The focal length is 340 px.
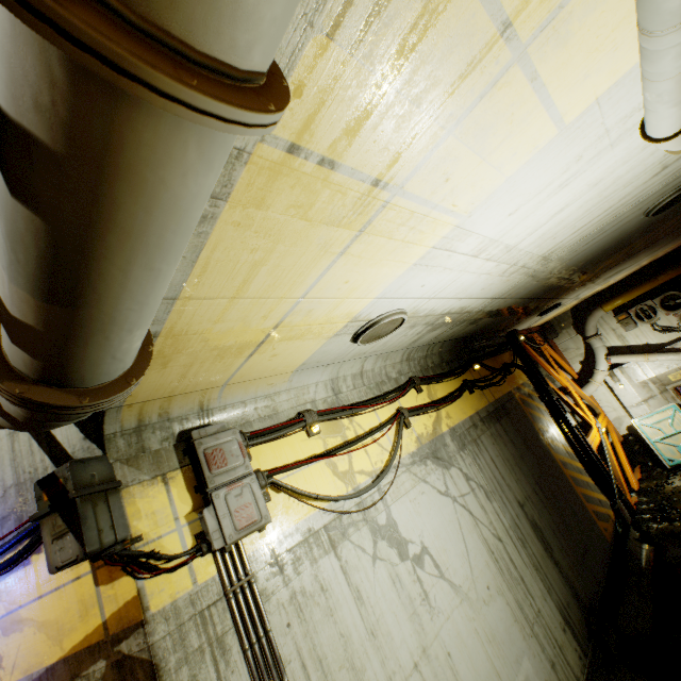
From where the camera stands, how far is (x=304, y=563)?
3.93 m

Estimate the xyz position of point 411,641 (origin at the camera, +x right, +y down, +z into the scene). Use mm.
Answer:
(877, 3724, 4219)

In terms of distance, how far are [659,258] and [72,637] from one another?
19.2 meters

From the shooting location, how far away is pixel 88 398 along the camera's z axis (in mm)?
1511

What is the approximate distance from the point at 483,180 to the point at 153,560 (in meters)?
4.32

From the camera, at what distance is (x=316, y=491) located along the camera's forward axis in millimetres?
4508

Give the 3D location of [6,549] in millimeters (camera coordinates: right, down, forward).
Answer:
(-3201, 2006, 3268)

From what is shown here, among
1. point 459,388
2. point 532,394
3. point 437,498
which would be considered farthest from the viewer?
point 532,394

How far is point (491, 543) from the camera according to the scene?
19.9ft

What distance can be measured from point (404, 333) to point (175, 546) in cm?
422

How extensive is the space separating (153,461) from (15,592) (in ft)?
5.33

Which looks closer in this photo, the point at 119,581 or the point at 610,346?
the point at 119,581

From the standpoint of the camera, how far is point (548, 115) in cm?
223

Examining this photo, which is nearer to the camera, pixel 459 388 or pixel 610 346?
pixel 459 388

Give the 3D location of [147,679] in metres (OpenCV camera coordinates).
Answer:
(-1.59, 2.78, 2.79)

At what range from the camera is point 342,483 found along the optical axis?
4.81 m

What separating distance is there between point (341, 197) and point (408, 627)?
5075 millimetres

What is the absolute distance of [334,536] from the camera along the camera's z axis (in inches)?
170

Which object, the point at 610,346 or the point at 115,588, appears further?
the point at 610,346

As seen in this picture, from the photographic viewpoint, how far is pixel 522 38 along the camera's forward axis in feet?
5.32

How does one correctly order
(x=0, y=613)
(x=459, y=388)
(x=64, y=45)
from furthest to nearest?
(x=459, y=388)
(x=0, y=613)
(x=64, y=45)

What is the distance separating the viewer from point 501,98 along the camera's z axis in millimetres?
1906

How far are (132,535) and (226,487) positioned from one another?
889mm
